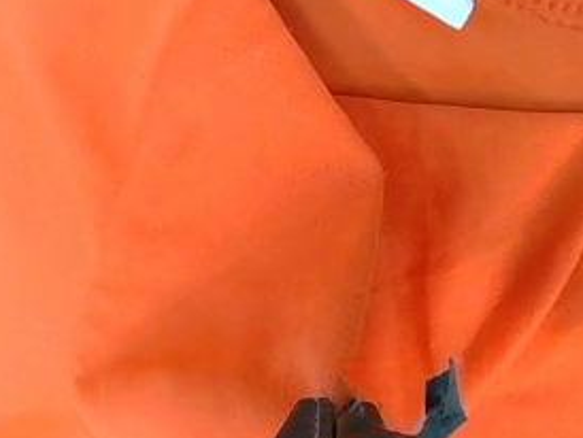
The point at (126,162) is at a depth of 230mm.
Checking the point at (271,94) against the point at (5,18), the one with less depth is the point at (271,94).
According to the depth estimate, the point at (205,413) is 182mm from the camera.
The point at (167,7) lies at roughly 215mm from the camera.
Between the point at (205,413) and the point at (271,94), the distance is 74mm.
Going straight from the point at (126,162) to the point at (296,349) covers 82mm.
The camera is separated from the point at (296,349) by 178mm.
